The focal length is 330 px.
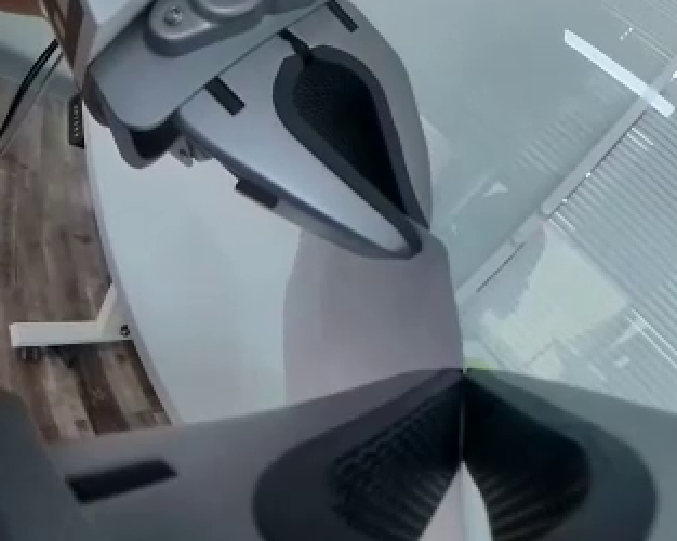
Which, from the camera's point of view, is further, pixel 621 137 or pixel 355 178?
pixel 621 137

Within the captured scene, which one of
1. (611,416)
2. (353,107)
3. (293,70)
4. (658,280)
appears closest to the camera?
(611,416)

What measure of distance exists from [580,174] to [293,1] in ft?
2.325

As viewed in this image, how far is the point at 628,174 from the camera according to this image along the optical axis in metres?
0.493

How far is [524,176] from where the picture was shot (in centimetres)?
62.3

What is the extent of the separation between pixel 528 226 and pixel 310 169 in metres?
0.656

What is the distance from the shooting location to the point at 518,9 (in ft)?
1.968

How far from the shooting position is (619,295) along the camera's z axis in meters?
0.530

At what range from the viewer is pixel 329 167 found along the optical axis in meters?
0.116

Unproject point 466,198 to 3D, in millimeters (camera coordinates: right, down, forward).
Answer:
(288, -165, 700)

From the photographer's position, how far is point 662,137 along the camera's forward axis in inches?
17.15

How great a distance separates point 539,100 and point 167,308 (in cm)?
132.8

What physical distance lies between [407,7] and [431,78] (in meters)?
0.284

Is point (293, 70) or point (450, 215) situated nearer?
point (293, 70)

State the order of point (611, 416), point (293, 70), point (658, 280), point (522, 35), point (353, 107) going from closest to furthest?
point (611, 416), point (293, 70), point (353, 107), point (658, 280), point (522, 35)

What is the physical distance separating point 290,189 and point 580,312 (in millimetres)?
724

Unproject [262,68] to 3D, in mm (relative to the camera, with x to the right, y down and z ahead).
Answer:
(-30, -68, 105)

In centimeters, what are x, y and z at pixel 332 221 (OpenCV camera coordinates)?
(-0.3, -1.7, 12.1)

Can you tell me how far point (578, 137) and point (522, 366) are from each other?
55.9 cm

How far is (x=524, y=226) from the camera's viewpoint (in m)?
0.622

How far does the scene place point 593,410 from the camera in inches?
2.40

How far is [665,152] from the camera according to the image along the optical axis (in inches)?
17.23

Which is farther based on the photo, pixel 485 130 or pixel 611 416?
pixel 485 130
